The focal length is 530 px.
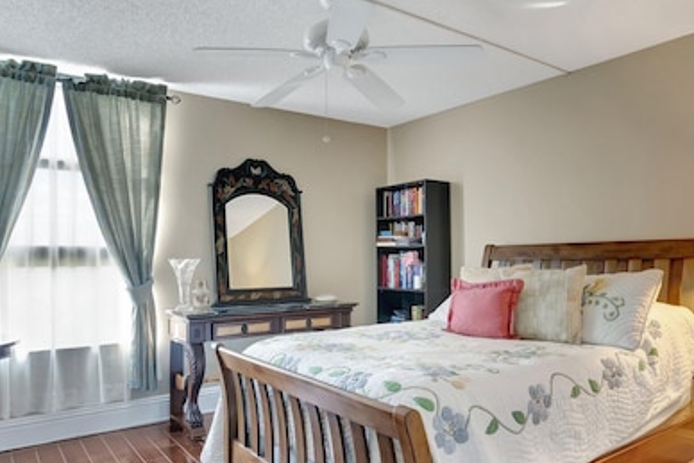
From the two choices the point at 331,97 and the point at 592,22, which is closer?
the point at 592,22

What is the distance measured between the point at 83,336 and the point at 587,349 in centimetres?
320

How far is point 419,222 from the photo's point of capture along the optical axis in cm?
471

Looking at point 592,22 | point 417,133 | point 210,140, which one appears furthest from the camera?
point 417,133

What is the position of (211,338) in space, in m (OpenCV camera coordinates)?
(-0.93, 0.75, 3.57)

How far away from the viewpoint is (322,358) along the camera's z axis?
87.9 inches

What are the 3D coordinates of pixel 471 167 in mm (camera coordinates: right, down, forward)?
(1048, -532, 4485)

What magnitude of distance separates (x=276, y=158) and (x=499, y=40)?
2.11 metres

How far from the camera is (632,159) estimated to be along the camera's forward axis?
3.40m

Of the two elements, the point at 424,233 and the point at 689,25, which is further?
the point at 424,233

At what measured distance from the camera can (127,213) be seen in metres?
3.74

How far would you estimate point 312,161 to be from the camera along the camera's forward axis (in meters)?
4.79

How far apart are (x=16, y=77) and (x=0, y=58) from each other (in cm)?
17

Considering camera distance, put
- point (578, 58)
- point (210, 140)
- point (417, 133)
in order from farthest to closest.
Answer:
point (417, 133) > point (210, 140) > point (578, 58)

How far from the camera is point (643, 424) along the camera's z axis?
7.72 feet

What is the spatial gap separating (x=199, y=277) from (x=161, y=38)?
1.81m

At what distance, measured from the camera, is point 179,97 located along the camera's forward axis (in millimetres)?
4114

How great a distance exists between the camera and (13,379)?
3.36m

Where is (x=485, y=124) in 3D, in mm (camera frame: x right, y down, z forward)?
(1133, -866, 4369)

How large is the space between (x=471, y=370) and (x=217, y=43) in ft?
7.80

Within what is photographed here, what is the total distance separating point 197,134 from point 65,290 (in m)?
1.52

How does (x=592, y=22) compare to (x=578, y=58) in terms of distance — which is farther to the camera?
(x=578, y=58)

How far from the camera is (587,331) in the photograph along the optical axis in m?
2.68
